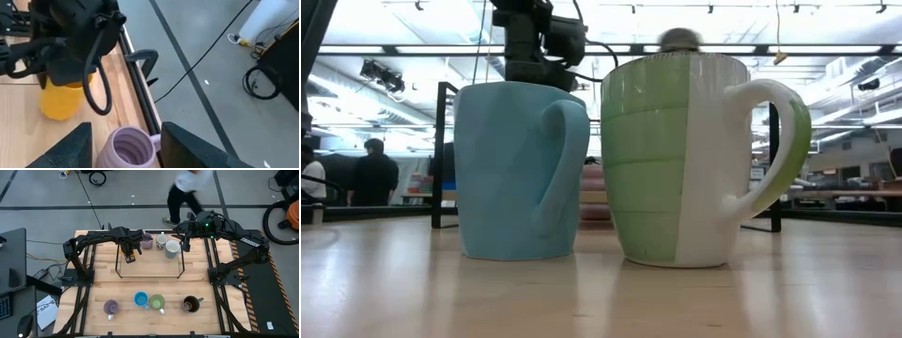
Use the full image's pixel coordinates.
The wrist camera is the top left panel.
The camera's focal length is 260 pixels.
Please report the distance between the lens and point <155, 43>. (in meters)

Somewhere near 2.310 m.

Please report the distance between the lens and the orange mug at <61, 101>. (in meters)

Somewhere near 0.442 m.

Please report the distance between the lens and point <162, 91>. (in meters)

Somewhere near 1.959 m.

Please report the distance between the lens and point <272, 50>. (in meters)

Somewhere near 2.423 m.

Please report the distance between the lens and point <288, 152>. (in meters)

Somewhere near 2.028 m.

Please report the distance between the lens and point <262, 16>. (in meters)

Somewhere near 2.674 m.

